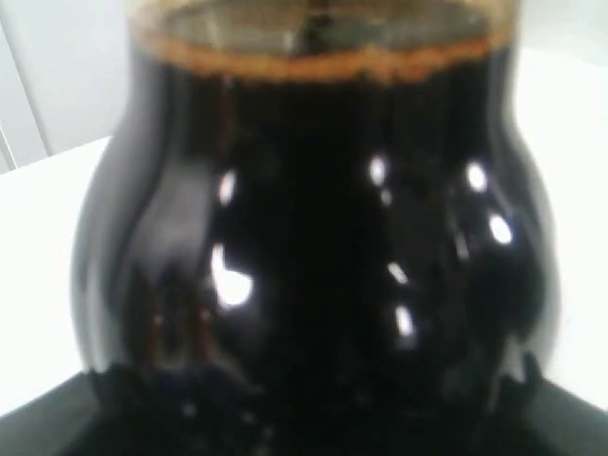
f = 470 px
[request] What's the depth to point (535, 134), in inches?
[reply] 19.0
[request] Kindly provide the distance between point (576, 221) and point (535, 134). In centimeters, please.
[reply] 14.2
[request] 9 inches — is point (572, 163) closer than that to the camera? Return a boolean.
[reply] false
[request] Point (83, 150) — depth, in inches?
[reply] 18.5
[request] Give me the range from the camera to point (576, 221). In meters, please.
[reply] 0.374
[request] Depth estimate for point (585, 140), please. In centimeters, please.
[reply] 47.5
